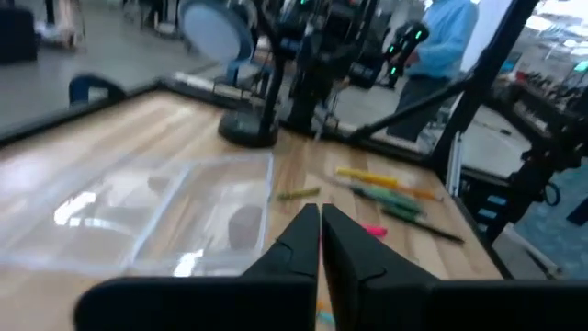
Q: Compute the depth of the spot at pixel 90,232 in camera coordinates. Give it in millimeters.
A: It's 319 mm away.
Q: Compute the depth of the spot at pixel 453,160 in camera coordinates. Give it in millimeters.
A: It's 698 mm away.
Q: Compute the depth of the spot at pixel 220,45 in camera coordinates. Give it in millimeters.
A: It's 457 mm away.
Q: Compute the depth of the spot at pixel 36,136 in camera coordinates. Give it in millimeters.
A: It's 438 mm away.
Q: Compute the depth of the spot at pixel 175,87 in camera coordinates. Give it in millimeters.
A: It's 748 mm away.
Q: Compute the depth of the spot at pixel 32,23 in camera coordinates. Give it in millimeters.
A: It's 2856 mm away.
